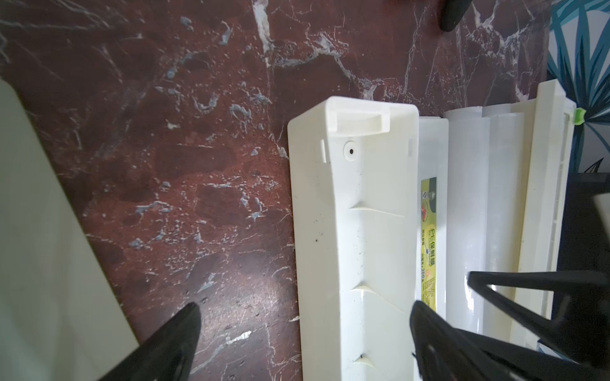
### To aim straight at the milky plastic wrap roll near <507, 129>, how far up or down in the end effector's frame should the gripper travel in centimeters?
Up by 2.9 centimeters.

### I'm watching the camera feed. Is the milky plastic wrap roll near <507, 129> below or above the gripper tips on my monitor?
Above.

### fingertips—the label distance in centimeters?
20.8 centimeters.

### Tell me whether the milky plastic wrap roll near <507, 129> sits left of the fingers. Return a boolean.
False

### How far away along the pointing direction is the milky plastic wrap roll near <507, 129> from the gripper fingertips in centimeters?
21.9 centimeters.

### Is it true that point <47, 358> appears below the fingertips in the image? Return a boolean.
True.

